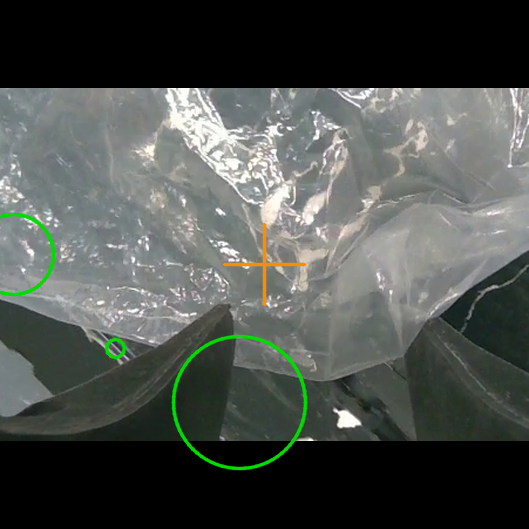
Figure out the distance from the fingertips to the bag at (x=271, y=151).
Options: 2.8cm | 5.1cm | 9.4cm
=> 9.4cm
